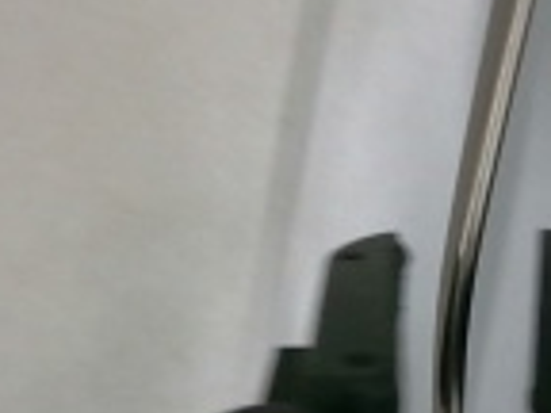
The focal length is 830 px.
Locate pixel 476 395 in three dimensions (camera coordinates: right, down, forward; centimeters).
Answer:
(3.7, 3.5, 14.8)

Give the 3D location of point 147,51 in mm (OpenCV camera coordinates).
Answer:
(-22, -27, 154)

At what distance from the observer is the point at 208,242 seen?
0.15 metres

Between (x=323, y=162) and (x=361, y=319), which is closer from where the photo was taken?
(x=361, y=319)

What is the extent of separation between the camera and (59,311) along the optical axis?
14.8 centimetres

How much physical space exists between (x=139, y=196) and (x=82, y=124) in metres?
0.02

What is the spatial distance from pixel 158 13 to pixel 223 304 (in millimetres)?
53

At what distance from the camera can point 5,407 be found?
5.76 inches

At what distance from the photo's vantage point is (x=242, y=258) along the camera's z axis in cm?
15.0

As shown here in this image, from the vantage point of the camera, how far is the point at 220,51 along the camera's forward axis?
0.15 metres

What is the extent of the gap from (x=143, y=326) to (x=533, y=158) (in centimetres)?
7.8

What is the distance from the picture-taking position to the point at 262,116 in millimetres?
153

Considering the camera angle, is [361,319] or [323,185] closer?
[361,319]

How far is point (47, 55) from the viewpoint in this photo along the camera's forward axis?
15.3cm

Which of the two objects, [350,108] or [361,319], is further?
[350,108]

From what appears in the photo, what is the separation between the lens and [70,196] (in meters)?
0.15

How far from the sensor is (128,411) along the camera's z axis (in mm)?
146

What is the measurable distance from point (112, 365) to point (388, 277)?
67 millimetres

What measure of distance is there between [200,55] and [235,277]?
4.0 centimetres

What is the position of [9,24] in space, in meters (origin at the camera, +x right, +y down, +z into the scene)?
(-0.045, -0.031, 0.153)

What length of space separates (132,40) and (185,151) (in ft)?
0.07
